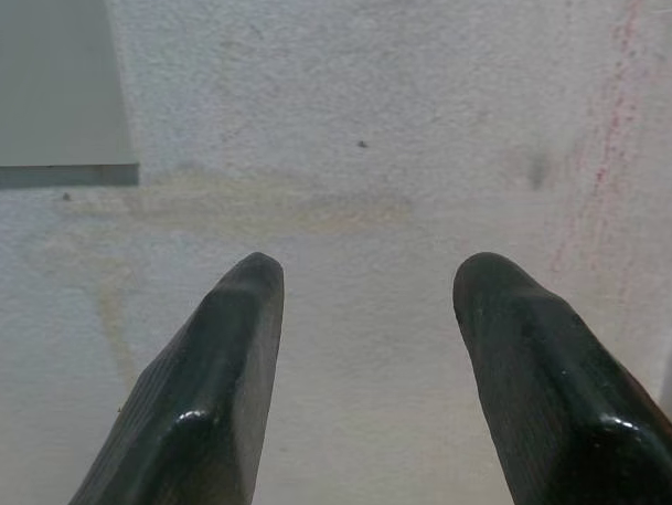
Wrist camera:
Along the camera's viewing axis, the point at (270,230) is 185 millimetres out.
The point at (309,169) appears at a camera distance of 174 millimetres.
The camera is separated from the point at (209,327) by 68 millimetres.
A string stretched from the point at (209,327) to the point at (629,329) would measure 205 millimetres.
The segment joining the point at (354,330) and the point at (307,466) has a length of 92 millimetres.
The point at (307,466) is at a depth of 244 millimetres.
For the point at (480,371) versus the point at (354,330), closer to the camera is the point at (480,371).
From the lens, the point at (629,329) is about 203 millimetres away.
